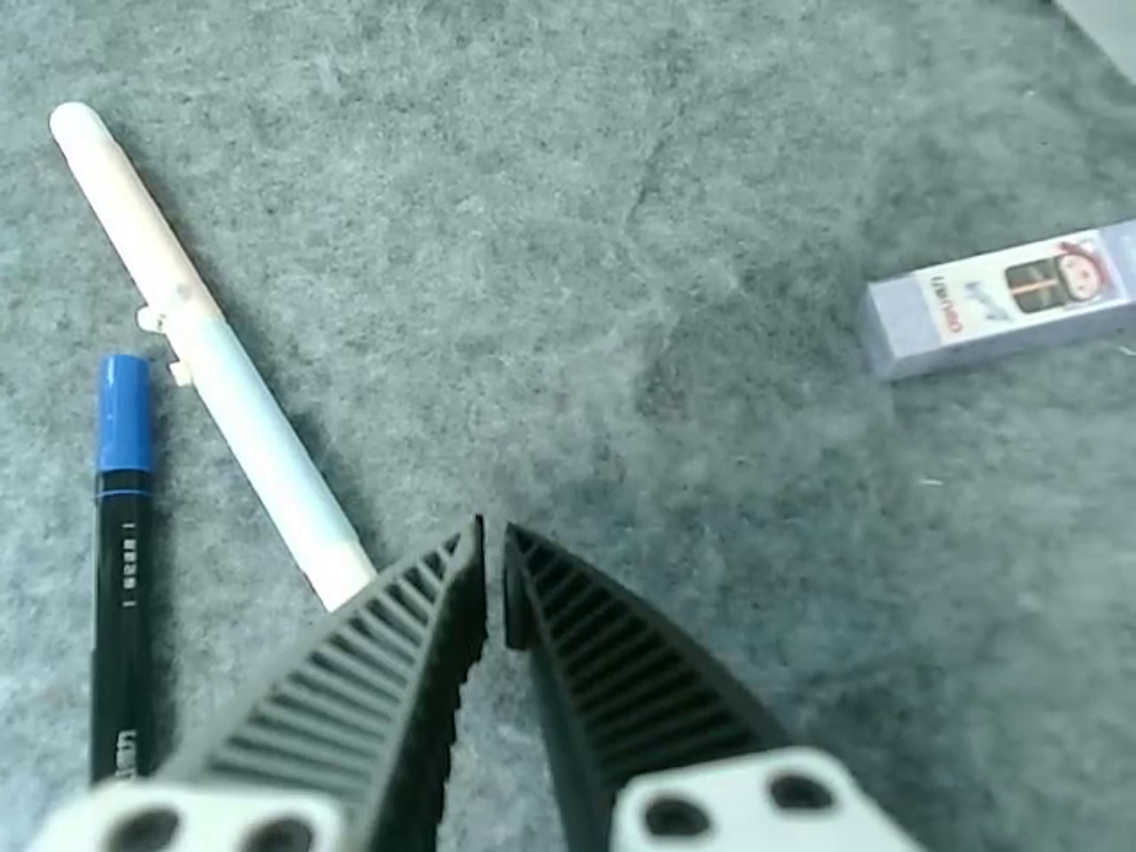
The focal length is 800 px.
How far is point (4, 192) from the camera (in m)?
0.206
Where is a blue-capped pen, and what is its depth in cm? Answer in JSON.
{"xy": [121, 533], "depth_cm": 16.8}
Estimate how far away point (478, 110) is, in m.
0.197
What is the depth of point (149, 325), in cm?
18.5
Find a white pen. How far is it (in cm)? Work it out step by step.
Pixel: (213, 355)
Opposite edges: (172, 372), (235, 333)
Span in the image = √((235 − 172)² + (372 − 333)²) = 74 px
Actual span ≈ 1.7 cm
Depth = focal length × actual span ÷ span in the image = 800 × 1.7 ÷ 74 = 18.4 cm
